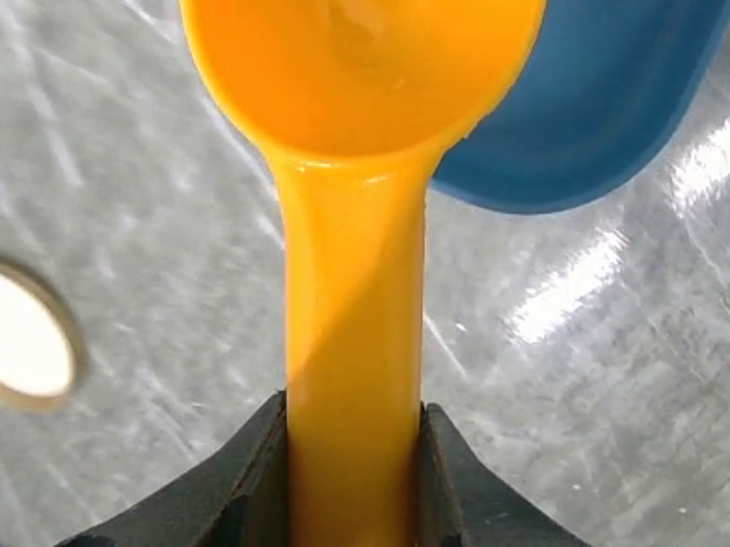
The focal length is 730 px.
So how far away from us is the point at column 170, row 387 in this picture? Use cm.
35.7cm.
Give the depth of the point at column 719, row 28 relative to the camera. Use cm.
20.4cm.
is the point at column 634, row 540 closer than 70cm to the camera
Yep.
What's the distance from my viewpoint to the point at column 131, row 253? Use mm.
327mm.
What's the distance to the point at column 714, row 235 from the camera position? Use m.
0.242m.
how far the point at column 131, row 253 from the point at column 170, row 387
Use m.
0.071m.
